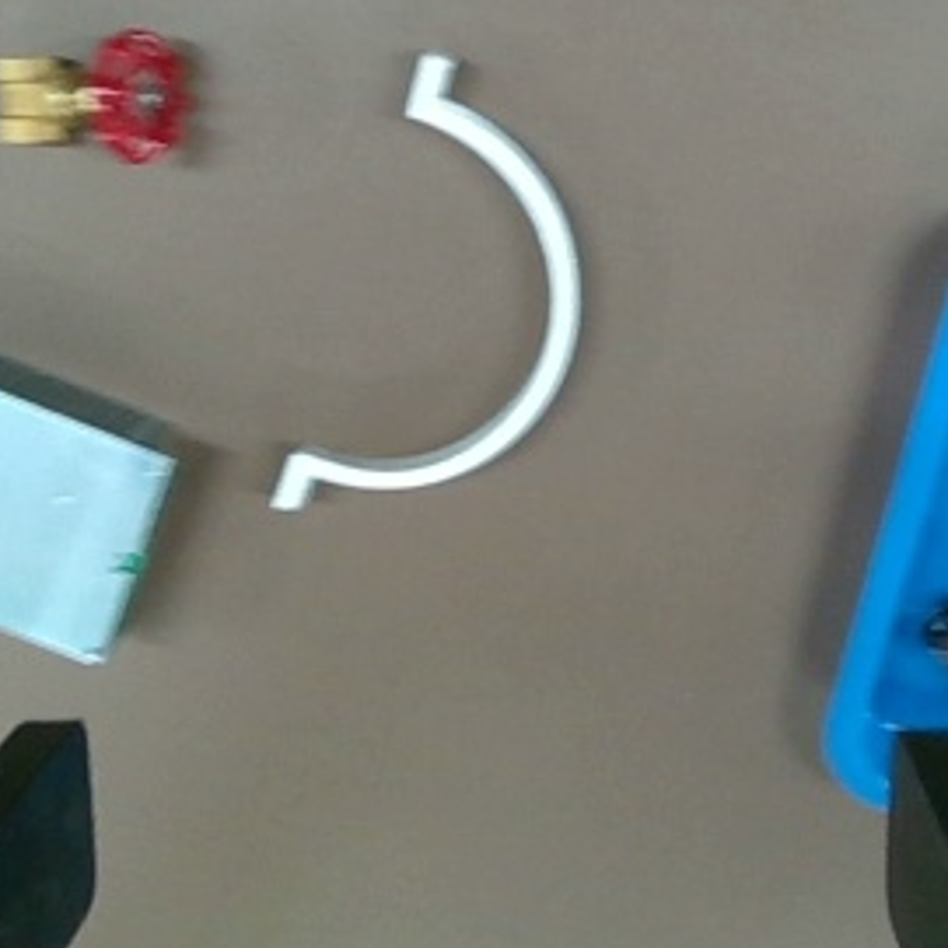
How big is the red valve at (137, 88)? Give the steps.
Physical span ≈ 4.9 cm
Opposite edges: (125, 33), (153, 160)
Span in pixels = sqrt((153 - 125)^2 + (160 - 33)^2) = 130 px
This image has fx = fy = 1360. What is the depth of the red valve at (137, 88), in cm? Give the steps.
Depth = focal length * physical span / span in pixels = 1360 * 4.9 / 130 = 51.3 cm
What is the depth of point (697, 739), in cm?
60.5
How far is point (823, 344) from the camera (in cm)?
56.9
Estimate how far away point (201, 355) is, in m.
0.575
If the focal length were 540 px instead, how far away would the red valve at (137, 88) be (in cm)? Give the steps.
Depth = focal length * physical span / span in pixels = 540 * 4.9 / 130 = 20.4 cm
